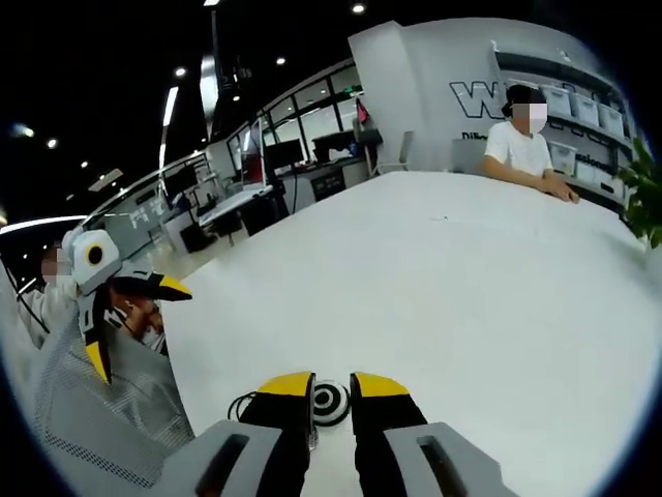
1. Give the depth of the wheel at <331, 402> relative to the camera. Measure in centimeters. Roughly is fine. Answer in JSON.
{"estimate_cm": 16}
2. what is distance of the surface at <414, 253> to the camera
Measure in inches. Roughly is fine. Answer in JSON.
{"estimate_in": 14}
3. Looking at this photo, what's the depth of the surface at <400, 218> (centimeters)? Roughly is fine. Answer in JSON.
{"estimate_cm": 48}
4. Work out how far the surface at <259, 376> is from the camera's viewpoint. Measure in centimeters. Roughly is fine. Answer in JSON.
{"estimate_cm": 21}
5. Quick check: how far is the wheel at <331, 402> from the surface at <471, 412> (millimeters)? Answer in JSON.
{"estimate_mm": 123}
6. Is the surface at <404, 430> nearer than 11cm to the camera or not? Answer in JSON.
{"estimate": true}
